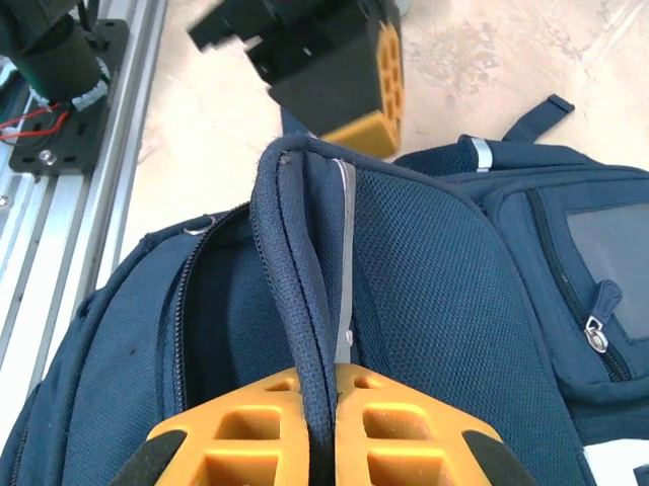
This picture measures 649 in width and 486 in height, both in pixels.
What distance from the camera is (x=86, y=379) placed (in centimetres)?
13.5

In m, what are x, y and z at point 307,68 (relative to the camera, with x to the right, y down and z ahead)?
(-0.007, -0.079, 0.181)

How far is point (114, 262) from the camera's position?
1.025ft

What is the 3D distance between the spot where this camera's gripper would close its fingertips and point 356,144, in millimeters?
133

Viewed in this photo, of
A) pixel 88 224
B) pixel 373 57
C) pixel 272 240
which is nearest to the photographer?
pixel 272 240

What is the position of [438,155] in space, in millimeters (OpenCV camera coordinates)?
(82, -60, 281)

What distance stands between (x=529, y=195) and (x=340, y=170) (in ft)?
0.580

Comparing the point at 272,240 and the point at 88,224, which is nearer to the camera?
the point at 272,240

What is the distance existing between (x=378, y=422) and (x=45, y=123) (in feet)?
1.356

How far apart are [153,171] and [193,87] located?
106mm

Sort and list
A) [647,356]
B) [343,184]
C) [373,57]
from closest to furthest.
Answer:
1. [343,184]
2. [373,57]
3. [647,356]

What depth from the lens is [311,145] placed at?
104mm

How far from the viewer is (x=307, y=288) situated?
0.241 ft

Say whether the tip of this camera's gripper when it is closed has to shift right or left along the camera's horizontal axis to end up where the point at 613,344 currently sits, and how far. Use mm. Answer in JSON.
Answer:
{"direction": "right", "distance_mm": 154}

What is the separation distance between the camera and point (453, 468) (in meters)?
0.054

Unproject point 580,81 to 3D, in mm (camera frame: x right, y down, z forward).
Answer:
(271, -167, 415)

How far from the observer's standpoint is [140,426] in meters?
0.119

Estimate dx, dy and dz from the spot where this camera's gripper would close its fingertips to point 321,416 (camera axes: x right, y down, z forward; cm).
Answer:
(-0.1, -0.4, -2.7)

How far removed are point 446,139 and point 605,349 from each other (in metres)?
0.230

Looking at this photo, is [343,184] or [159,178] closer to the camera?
[343,184]

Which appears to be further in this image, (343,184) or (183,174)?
(183,174)

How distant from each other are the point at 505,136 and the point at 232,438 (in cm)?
38.1

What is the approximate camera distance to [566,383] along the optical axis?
0.195 meters

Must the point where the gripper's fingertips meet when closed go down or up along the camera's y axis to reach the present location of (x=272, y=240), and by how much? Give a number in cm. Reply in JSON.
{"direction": "up", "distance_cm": 3.4}

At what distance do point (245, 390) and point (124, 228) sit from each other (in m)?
0.293

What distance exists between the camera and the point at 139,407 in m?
0.121

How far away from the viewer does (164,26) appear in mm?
441
